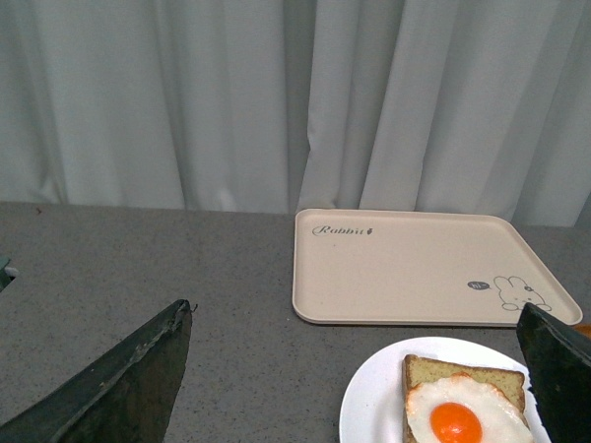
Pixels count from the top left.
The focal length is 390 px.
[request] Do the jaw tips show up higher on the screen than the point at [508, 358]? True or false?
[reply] True
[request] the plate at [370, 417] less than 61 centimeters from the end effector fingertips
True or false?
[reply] True
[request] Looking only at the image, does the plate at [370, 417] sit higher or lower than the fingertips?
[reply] Lower
